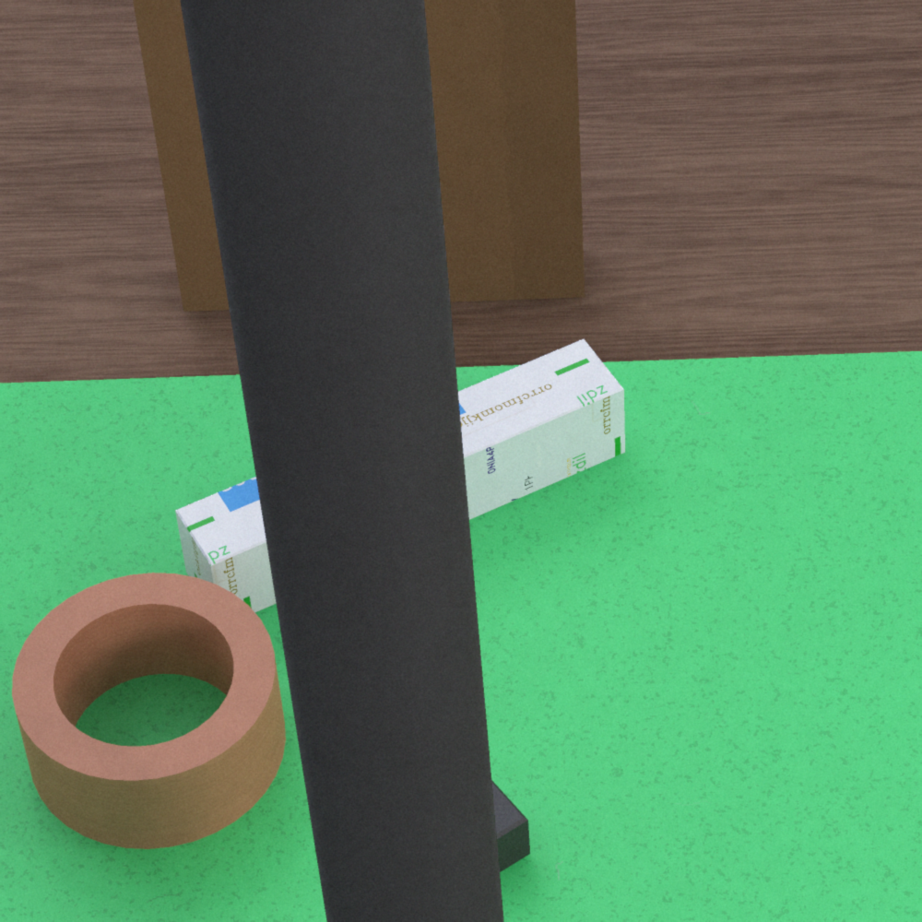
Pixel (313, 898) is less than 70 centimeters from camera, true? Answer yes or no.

No

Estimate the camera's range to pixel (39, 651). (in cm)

137 centimeters

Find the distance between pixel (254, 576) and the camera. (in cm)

142 centimeters

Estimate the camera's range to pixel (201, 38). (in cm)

73 centimeters

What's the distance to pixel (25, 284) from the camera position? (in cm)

290 centimeters

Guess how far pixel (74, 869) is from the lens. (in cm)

135 centimeters

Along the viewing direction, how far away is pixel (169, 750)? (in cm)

133 centimeters

